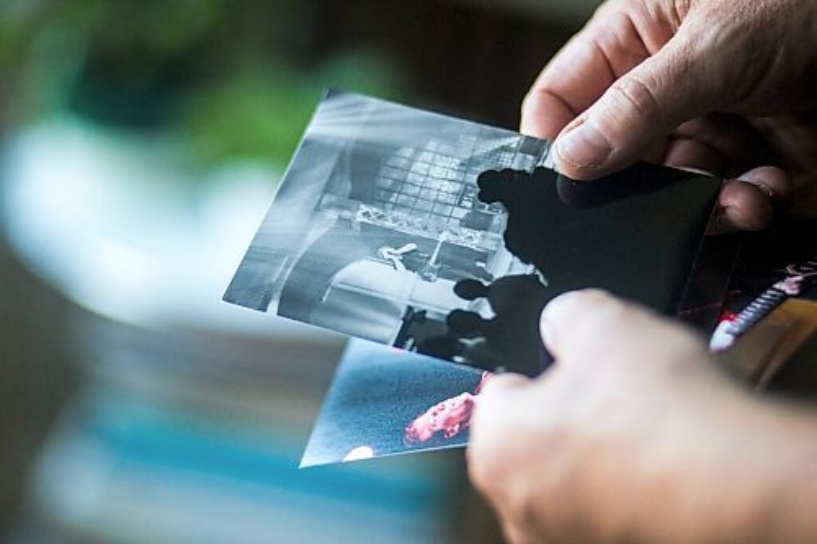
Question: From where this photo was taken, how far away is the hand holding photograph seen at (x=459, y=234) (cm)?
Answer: about 57.8 cm

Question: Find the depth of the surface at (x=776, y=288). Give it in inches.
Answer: about 23.0 in

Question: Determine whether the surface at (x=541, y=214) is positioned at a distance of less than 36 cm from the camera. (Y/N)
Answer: N

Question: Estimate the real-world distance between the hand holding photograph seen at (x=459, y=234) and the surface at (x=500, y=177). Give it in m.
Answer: about 0.028 m

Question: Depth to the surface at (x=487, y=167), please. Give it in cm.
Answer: about 59.8 cm

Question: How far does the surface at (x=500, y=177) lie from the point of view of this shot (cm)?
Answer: about 59.4 cm

